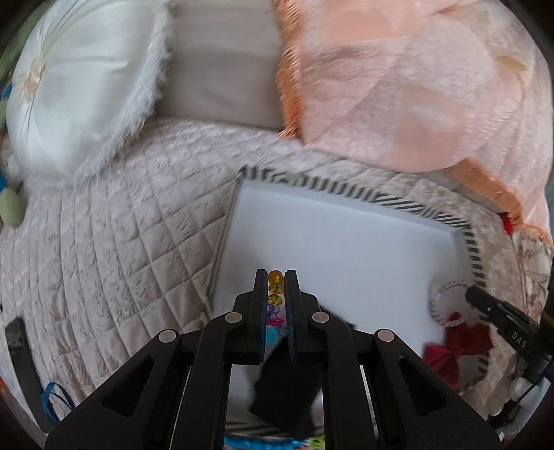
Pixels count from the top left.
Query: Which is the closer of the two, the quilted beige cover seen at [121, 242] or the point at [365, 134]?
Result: The quilted beige cover seen at [121, 242]
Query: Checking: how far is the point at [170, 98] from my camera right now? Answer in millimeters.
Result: 287 mm
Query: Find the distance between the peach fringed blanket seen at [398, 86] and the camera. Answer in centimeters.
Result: 20.0 cm
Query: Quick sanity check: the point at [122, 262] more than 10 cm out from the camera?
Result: Yes
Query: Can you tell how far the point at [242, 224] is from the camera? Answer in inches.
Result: 8.1 in
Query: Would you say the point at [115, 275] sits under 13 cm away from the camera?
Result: No
